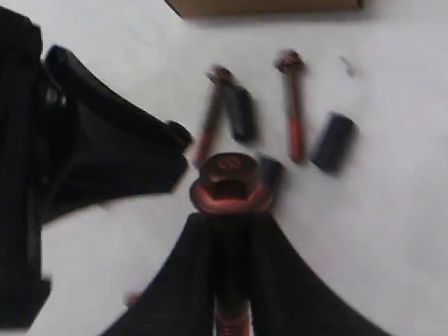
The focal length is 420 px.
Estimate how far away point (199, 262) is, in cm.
8.8
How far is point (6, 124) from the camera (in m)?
0.178
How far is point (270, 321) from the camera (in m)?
0.070
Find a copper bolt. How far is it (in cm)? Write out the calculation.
Location: (290, 64)
Endpoints: (290, 50), (290, 157)
Apparent size = 157 - 50 = 107 px
True size ≈ 7.6 cm
Depth = focal length · true size / apparent size = 420 · 7.6 / 107 = 29.8 cm
